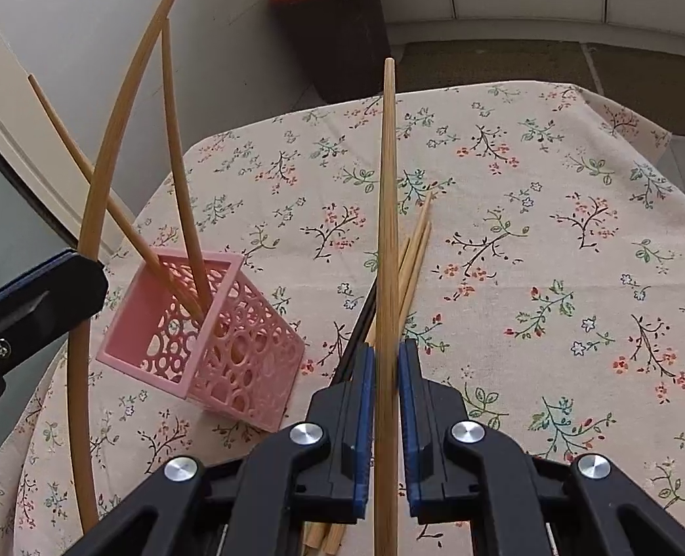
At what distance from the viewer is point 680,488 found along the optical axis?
143mm

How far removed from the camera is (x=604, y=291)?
226mm

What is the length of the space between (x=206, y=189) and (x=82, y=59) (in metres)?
0.32

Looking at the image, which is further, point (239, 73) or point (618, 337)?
point (239, 73)

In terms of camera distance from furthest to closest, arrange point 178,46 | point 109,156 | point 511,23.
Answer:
point 511,23 > point 178,46 > point 109,156

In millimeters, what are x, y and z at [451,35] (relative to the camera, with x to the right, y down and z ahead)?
(282, -657, 925)

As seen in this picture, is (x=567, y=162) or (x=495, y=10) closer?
(x=567, y=162)

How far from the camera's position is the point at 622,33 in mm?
714

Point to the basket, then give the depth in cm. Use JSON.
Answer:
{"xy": [210, 342], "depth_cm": 18.7}

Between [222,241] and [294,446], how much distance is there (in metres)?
0.31

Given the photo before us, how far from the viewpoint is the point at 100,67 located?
47.2cm

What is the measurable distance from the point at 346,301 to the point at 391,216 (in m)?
0.16

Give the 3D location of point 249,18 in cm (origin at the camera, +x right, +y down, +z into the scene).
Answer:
(-22.3, -57.3, 75.2)

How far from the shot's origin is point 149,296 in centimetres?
22.6

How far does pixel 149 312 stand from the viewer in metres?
0.23

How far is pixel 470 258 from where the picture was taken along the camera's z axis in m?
0.27

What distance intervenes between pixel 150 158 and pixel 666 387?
723 mm

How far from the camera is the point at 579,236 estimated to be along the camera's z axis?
0.25 meters
